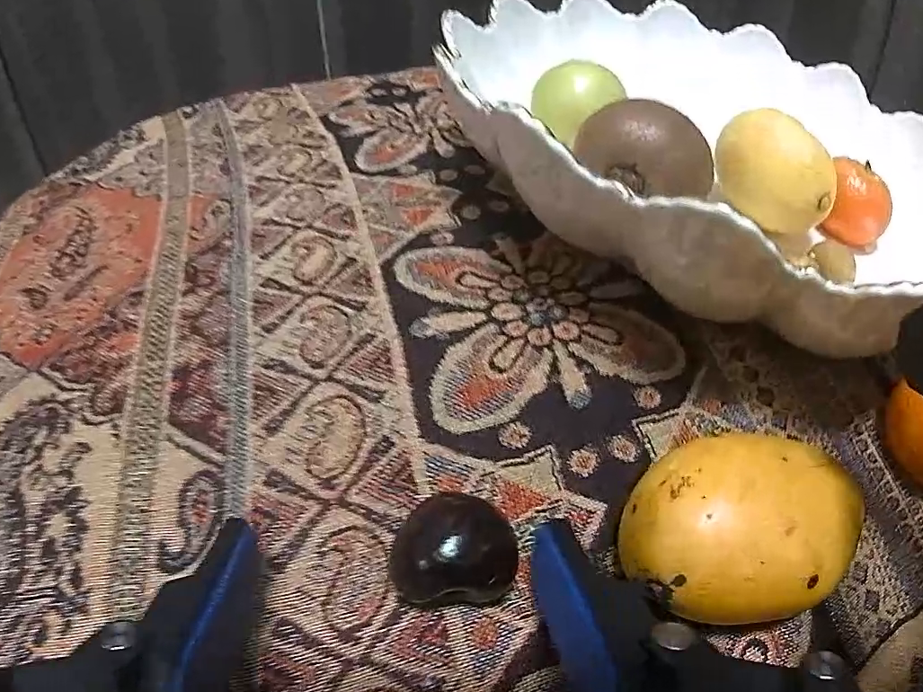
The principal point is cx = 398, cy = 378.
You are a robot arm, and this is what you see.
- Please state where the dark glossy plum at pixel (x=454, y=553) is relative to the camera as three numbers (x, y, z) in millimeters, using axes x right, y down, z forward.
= (12, 35, 112)
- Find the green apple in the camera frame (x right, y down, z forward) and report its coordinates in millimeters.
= (74, -127, 205)
